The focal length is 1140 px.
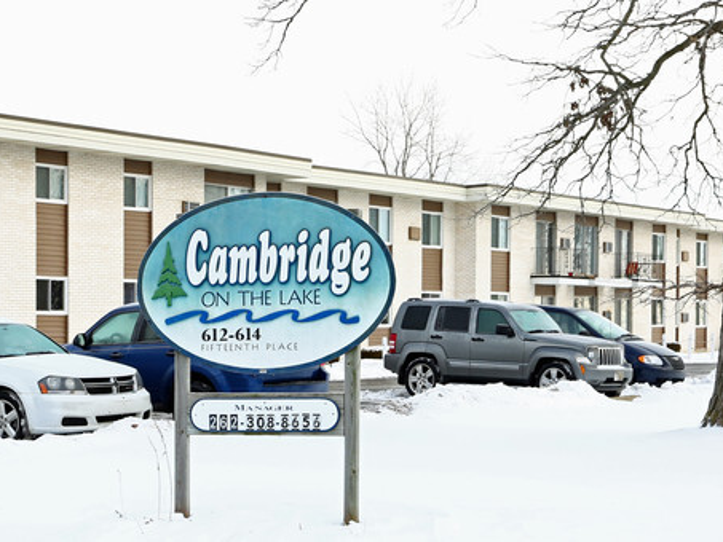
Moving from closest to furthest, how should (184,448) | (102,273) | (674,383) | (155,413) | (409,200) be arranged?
(184,448)
(155,413)
(674,383)
(102,273)
(409,200)

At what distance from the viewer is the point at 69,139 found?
2954 centimetres

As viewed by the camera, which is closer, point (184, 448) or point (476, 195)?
point (184, 448)

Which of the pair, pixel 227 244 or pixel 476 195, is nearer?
pixel 227 244

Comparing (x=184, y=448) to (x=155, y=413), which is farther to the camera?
(x=155, y=413)

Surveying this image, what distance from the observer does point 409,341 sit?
2181 cm

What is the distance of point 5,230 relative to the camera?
95.3 feet

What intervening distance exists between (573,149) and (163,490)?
7131 millimetres

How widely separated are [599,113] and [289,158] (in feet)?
74.0

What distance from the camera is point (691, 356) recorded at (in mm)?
46925

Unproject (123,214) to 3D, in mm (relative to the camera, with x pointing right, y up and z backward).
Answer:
(-6710, 1600, -32027)

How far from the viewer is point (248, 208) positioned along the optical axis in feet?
26.9

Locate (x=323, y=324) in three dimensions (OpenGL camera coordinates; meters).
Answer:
(-0.27, -0.38, -8.07)

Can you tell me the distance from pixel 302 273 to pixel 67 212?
934 inches

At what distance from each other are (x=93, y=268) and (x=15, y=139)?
14.9ft

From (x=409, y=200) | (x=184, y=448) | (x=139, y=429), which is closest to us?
(x=184, y=448)

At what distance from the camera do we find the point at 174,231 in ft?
27.1

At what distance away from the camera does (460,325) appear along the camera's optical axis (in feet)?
70.7

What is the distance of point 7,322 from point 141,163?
18466 millimetres

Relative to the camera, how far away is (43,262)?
98.9 feet

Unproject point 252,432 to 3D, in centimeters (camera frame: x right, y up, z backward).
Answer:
(-76, -113, -795)

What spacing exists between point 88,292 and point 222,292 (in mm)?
23953

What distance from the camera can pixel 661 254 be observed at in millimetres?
53762
